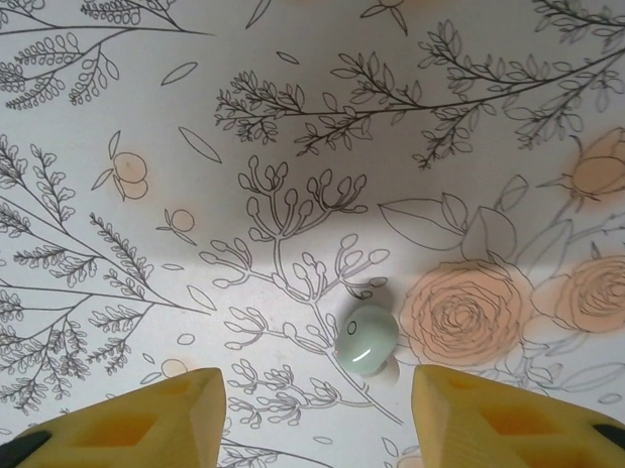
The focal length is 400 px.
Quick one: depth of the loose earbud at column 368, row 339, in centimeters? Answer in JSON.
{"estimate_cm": 11.1}
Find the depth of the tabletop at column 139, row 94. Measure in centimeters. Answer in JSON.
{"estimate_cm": 10.3}
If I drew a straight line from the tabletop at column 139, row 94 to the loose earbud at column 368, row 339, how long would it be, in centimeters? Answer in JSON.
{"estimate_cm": 9.1}
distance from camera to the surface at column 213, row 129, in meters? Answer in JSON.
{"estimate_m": 0.105}
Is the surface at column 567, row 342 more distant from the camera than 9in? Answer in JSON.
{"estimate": false}
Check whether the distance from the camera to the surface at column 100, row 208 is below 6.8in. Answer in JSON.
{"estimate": true}
